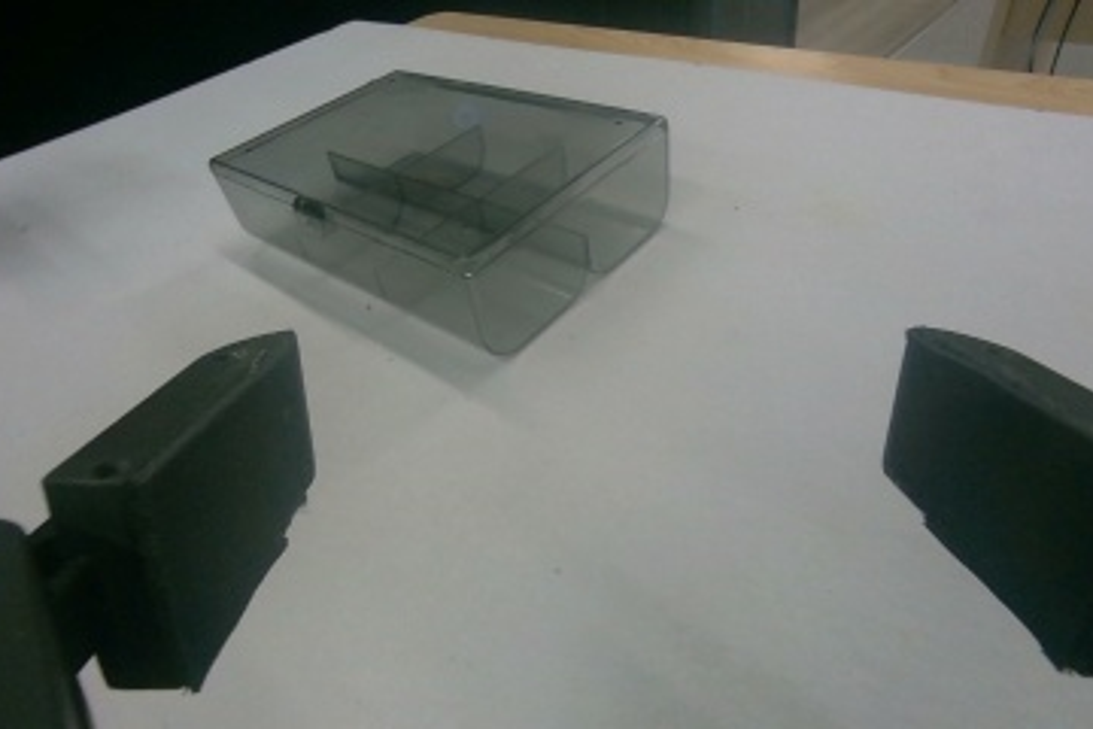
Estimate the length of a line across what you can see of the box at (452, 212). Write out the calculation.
Physical size ≈ 20.4 cm
Opposite edges: (212, 170), (640, 245)
Size in pixels = √((640 − 212)² + (245 − 170)²) = 435 px
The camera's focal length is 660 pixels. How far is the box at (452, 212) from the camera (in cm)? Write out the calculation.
Distance = focal length × physical size / size in pixels = 660 × 20.4 / 435 = 31.0 cm
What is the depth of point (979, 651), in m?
0.152
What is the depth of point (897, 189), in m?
0.301
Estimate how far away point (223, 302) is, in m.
0.312
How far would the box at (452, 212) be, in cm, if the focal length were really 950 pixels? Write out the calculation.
Distance = focal length × physical size / size in pixels = 950 × 20.4 / 435 = 44.6 cm
